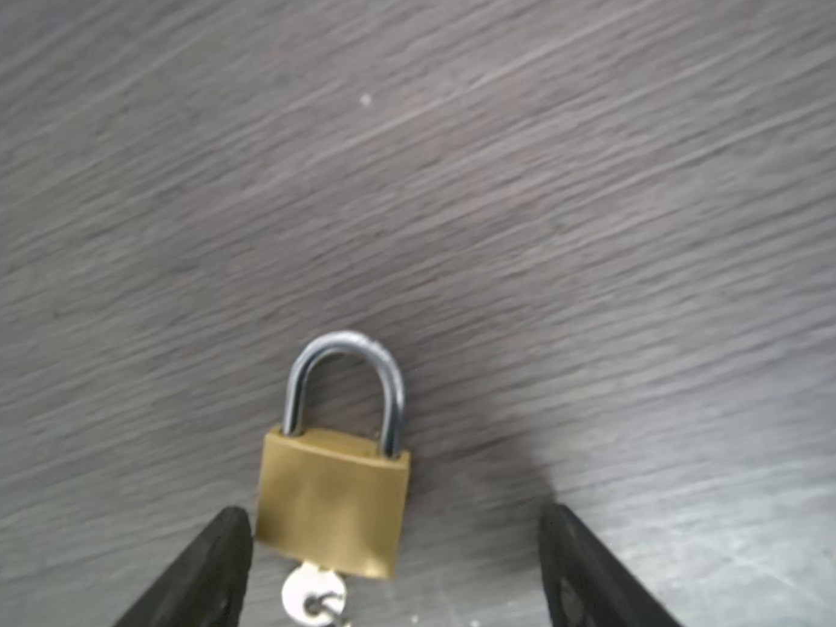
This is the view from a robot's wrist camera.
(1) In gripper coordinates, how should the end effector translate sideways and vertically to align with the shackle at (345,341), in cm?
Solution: 1.0 centimetres left, 3.6 centimetres up
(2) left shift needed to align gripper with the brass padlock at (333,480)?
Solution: yep
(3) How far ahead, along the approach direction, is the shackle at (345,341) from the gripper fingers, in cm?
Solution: 2.2 centimetres
